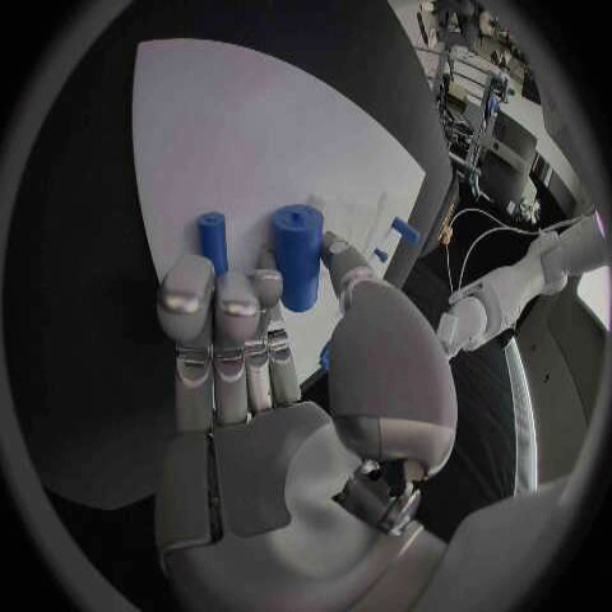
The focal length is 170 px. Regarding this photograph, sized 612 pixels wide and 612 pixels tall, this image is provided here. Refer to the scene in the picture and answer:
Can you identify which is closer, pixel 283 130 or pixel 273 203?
pixel 283 130

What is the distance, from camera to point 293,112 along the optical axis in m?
0.077

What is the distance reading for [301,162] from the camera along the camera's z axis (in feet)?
0.327

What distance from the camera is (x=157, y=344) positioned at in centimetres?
9.8

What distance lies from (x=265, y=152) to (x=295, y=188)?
0.101ft

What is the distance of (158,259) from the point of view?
7.5 cm

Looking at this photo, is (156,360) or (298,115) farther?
(156,360)

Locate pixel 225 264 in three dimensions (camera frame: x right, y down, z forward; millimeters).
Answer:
(-42, -18, 88)

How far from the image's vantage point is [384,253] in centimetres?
22.3

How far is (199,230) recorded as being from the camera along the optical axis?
75 mm

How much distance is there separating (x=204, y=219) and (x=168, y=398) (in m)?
0.147

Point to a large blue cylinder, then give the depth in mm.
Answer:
[301, 255], 112 mm

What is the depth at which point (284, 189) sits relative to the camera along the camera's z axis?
10.4cm

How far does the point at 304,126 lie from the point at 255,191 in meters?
0.046

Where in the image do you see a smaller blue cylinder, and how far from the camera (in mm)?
(213, 241), 77 mm

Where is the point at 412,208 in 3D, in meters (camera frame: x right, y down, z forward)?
(0.216, -0.151, 0.272)

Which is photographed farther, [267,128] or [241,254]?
[241,254]

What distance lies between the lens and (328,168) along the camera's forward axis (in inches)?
4.51

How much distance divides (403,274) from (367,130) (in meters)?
0.563
